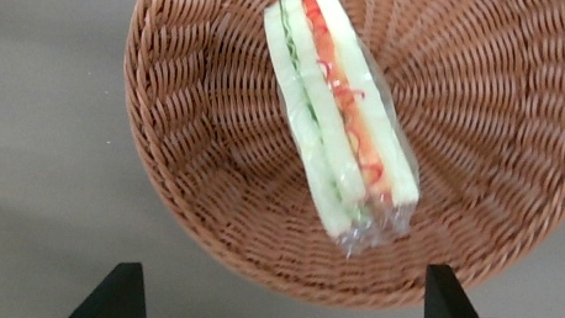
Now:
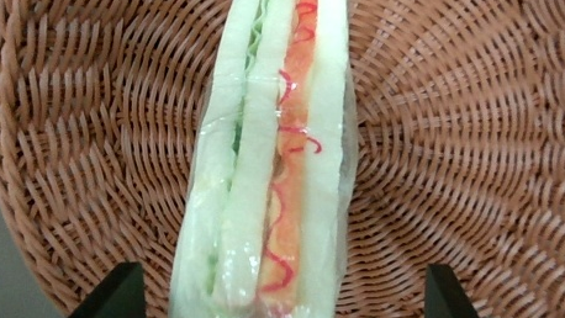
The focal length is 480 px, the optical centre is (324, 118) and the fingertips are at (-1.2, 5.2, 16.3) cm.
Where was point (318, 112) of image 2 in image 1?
[353, 74]
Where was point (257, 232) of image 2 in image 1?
[350, 156]
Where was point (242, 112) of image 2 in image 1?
[307, 96]
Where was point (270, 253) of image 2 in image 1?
[363, 165]
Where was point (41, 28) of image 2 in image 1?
[157, 71]
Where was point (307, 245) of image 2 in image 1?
[382, 150]
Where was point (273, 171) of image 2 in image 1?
[343, 121]
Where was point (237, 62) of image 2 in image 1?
[289, 68]
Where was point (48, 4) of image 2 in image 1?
[158, 54]
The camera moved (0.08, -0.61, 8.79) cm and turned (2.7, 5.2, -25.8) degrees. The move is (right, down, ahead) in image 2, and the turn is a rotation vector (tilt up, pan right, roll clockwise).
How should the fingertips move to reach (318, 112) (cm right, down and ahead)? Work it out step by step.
Match in image 1: (353, 74)
Lens distortion: small
Without the rotation = (353, 74) rotated by (-2.7, -5.2, 25.8) degrees = (322, 103)
Disparity in y = 103 - 112 = -9 px, too small to triangulate
Estimated depth ≈ 16.4 cm
Right of the camera = (x - centre x) · depth / focal length = (318 - 324) · 16.4 / 480 = -0.2 cm
Down from the camera = (y - centre y) · depth / focal length = (112 - 118) · 16.4 / 480 = -0.2 cm
Offset = (right, down, depth) - fingertips = (-0.2, -0.2, 16.4) - (-1.2, 5.2, 16.3) = (1.0, -5.4, 0.1) cm
Would closing now pinch that exact spot? no
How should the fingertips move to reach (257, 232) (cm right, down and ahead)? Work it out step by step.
Match in image 1: (350, 156)
Lens distortion: small
Without the rotation = (350, 156) rotated by (-2.7, -5.2, 25.8) degrees = (284, 176)
Disparity in y = 176 - 232 = -56 px
Pixels from centre = 176 - 118 = 58 px
Depth = (focal length · move down - pixels from centre · move ahead) / disparity = (480 · (-0.61) - 58 · 8.79) / (-56) = (-292.8 - 509.82) / (-56) = -802.62 / (-56) = 14.3 cm
Right of the camera = (x - centre x) · depth / focal length = (257 - 324) · 14.3 / 480 = -2.0 cm
Down from the camera = (y - centre y) · depth / focal length = (232 - 118) · 14.3 / 480 = 3.4 cm
Offset = (right, down, depth) - fingertips = (-2.0, 3.4, 14.3) - (-1.2, 5.2, 16.3) = (-0.8, -1.8, -2.0) cm
Would closing now pinch that exact spot? no
